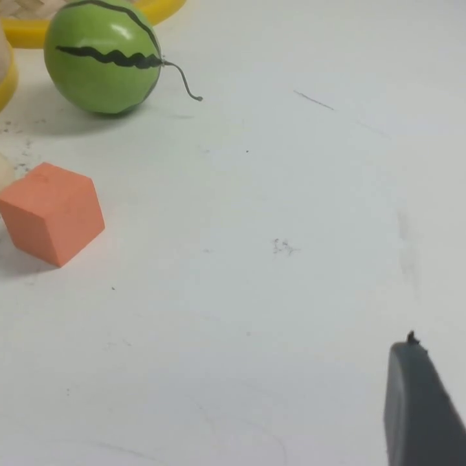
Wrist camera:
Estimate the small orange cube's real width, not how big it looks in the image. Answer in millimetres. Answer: 55
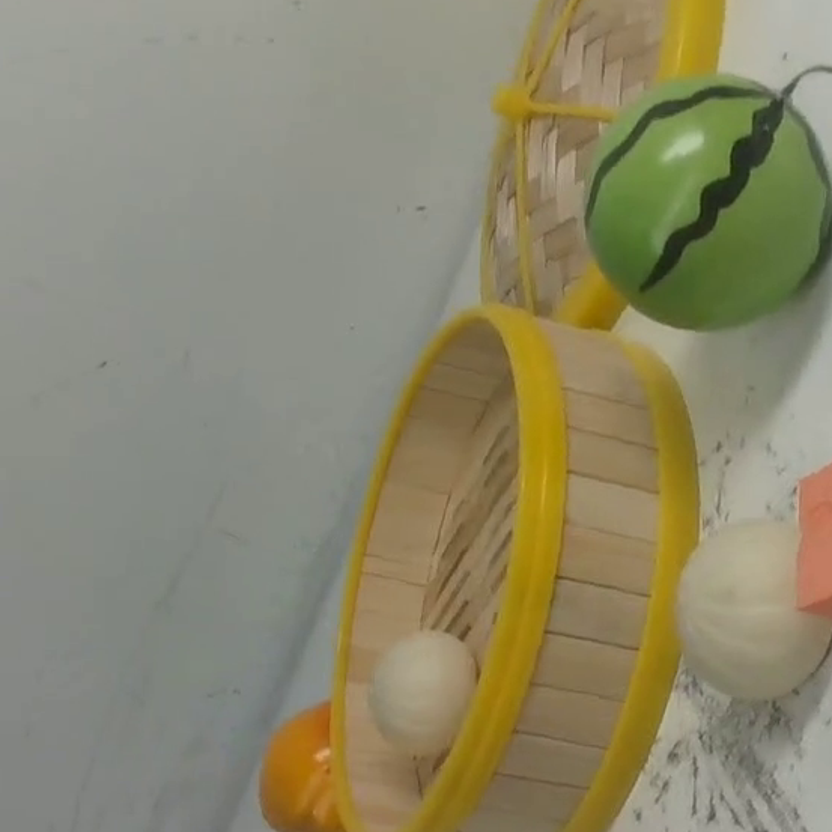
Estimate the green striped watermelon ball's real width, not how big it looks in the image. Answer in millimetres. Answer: 73
